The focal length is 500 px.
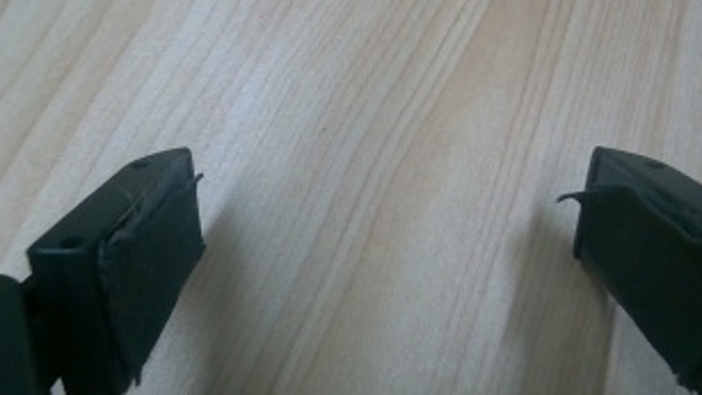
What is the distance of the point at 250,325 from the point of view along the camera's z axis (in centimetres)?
9.8

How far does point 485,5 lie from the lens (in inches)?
4.96

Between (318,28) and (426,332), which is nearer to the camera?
(426,332)

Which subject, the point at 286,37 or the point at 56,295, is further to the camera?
the point at 286,37

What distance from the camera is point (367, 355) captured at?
9.6cm

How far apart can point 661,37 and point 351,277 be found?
0.324 ft

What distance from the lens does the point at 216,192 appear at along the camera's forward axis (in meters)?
0.108

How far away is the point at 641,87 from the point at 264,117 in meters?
0.090

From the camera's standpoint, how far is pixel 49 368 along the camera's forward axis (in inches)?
2.43

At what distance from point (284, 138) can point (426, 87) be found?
0.036 meters

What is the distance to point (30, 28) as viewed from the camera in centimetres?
12.5

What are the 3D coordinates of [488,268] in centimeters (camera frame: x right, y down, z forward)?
(2.8, 1.4, 10.2)

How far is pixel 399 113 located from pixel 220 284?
0.179 feet

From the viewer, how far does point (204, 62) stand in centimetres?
12.0

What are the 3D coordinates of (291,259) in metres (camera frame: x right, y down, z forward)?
(-0.012, 0.013, 0.103)

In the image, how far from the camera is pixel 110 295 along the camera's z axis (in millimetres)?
62

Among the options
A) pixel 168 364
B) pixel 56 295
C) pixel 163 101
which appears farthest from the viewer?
pixel 163 101

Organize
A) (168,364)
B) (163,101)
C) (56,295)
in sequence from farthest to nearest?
(163,101) → (168,364) → (56,295)

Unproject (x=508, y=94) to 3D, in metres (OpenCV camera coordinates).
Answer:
(0.037, -0.024, 0.117)

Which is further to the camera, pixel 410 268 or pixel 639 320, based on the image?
pixel 410 268

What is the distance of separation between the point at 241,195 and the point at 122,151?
1.17 inches

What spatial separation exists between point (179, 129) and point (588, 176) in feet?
0.285

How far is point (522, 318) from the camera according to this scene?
0.323ft
